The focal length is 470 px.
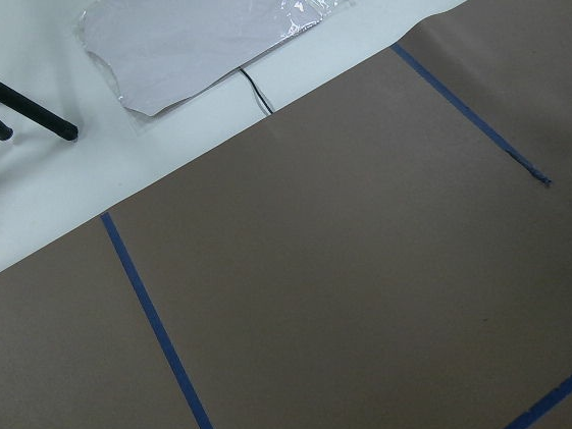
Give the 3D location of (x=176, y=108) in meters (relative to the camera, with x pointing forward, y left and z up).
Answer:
(0.729, 0.167, 0.162)

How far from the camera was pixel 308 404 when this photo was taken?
41.6cm

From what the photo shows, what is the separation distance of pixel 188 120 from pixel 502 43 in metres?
0.441

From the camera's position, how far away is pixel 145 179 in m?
0.678

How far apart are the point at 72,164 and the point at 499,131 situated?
1.908 ft

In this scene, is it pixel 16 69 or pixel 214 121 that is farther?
pixel 16 69

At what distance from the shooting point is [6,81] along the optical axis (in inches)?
31.80

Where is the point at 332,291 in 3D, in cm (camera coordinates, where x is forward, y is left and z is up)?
(45.7, -4.5, -7.5)

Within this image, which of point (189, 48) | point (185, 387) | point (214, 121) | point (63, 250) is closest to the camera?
point (185, 387)

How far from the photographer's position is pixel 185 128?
70.9 centimetres

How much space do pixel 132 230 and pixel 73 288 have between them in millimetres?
82

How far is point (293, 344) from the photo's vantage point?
0.440m

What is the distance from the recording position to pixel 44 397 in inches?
17.78

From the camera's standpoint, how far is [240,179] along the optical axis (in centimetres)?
52.8

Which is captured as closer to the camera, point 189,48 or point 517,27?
point 517,27

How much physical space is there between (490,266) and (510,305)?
0.128 ft

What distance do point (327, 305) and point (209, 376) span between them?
0.415 feet

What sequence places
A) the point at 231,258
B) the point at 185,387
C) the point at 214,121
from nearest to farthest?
the point at 185,387, the point at 231,258, the point at 214,121

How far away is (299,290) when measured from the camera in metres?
0.462

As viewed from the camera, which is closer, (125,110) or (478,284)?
(478,284)

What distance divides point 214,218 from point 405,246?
20.1 centimetres

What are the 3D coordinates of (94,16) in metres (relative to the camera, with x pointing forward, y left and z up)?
(0.839, 0.337, 0.349)

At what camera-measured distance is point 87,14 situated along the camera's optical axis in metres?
0.845
